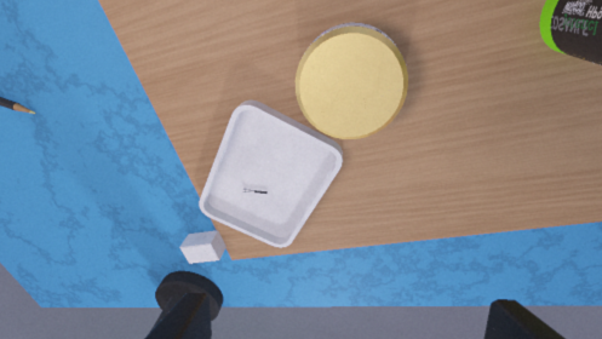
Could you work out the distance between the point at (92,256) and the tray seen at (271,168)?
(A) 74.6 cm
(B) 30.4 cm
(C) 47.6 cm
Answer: (B)
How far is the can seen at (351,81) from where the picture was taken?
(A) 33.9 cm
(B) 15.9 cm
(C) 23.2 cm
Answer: (C)
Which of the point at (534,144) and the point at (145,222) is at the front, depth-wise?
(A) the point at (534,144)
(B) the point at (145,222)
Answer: (A)
